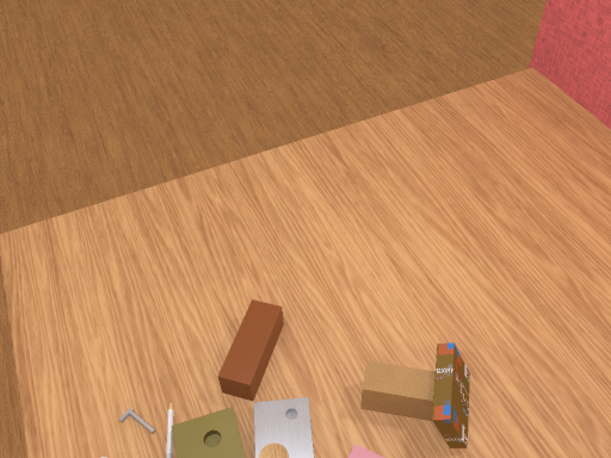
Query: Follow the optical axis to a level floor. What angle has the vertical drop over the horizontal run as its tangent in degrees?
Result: 48
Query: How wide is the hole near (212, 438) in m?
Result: 0.023
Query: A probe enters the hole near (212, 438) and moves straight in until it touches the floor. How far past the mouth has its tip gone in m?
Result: 0.012
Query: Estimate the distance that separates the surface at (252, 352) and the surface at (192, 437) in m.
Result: 0.135
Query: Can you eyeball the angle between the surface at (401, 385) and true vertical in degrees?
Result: 90
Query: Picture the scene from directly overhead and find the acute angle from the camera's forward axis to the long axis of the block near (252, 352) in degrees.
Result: 20
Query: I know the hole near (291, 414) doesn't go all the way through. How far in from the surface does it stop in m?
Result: 0.010
